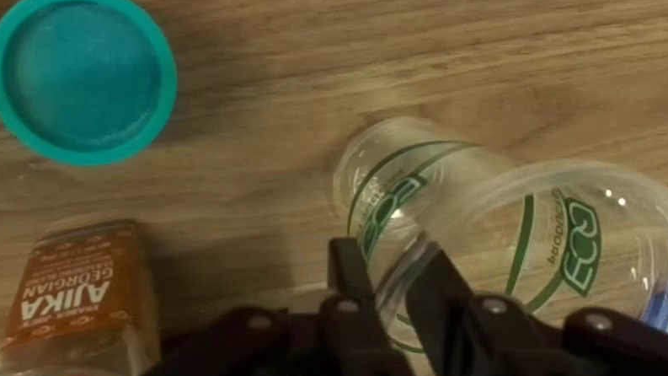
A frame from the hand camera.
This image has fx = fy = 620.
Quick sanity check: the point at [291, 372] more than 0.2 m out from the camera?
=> No.
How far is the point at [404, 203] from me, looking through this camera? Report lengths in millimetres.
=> 183
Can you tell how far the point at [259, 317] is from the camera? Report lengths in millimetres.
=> 118
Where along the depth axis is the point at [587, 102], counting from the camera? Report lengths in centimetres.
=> 27.9
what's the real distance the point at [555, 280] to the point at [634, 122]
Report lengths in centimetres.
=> 10.9
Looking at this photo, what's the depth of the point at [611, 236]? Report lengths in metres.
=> 0.194
